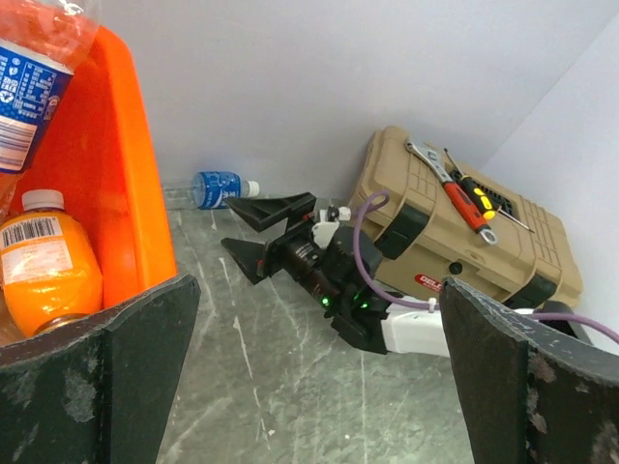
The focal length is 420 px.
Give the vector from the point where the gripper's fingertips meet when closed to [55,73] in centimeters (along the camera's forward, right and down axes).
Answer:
(13.1, -16.8, -12.1)

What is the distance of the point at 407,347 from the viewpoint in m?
0.515

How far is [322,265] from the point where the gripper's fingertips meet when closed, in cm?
40.8

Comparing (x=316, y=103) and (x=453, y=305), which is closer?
(x=453, y=305)

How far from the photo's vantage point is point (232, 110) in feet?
2.295

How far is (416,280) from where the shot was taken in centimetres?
78.0

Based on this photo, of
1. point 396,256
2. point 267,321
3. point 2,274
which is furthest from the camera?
point 396,256

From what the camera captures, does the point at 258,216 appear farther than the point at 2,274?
Yes

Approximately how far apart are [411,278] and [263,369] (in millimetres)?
330

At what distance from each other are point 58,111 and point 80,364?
13.15 inches

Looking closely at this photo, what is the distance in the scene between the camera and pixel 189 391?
54.8 centimetres

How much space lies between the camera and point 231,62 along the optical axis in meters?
0.636

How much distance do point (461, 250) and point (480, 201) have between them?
9.1cm

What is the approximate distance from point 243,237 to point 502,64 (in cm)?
59.6

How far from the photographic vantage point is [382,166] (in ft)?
2.277

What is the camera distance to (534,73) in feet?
2.712

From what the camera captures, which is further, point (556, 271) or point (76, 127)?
point (556, 271)

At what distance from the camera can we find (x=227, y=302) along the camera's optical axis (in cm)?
65.9

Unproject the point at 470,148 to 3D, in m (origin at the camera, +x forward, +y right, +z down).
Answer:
(0.951, 0.376, -0.195)

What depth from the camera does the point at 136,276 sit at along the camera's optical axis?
207mm

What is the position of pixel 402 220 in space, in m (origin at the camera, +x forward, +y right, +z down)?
(0.663, 0.151, -0.018)

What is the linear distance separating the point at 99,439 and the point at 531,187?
0.995m

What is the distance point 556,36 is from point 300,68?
20.09 inches

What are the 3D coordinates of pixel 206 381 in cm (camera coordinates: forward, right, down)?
(56.5, -13.7, 20.0)

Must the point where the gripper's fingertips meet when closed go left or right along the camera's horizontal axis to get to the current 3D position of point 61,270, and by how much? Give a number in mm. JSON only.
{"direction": "left", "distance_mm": 172}

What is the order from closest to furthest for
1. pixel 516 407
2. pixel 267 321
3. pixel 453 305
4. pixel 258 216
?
1. pixel 516 407
2. pixel 453 305
3. pixel 258 216
4. pixel 267 321

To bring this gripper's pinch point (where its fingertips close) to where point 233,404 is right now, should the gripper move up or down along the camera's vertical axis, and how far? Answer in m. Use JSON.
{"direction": "down", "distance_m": 0.211}
